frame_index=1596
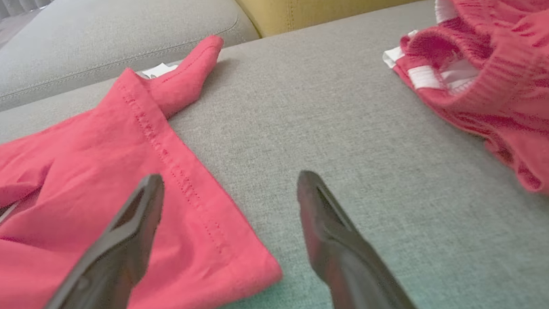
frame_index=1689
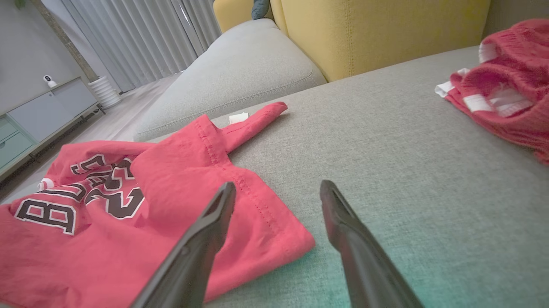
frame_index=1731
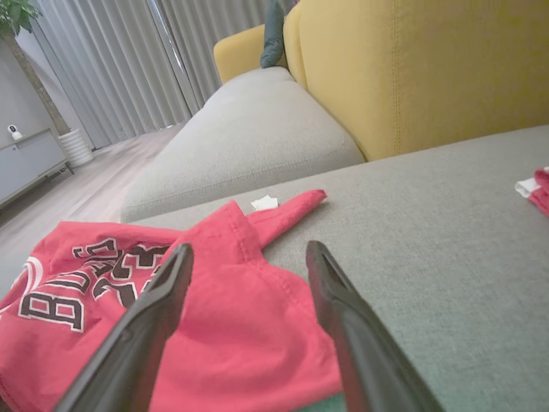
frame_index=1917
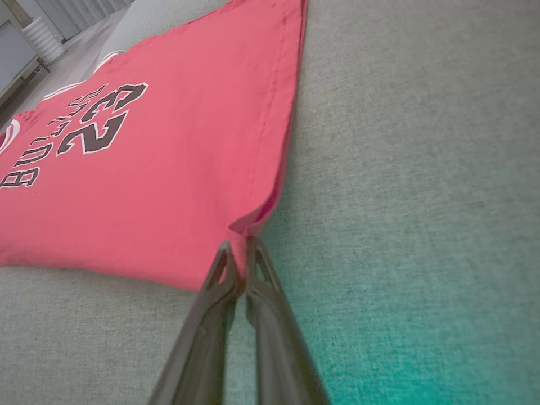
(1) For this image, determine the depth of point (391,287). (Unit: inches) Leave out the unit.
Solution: 4.0
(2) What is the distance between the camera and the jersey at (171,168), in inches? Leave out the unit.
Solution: 6.4
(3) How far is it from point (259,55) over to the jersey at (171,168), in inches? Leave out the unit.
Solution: 4.2
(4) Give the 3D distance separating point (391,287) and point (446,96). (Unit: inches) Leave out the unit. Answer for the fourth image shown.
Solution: 3.7
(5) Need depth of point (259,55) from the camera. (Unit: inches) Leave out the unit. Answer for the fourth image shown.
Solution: 8.0
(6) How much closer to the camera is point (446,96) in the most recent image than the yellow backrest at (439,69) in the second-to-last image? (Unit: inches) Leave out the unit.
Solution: 11.9
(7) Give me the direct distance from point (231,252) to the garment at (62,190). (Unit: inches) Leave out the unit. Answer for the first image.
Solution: 3.6
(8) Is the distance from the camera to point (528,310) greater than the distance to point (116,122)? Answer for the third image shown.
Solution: No
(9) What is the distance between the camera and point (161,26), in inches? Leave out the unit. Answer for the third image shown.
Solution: 123.5
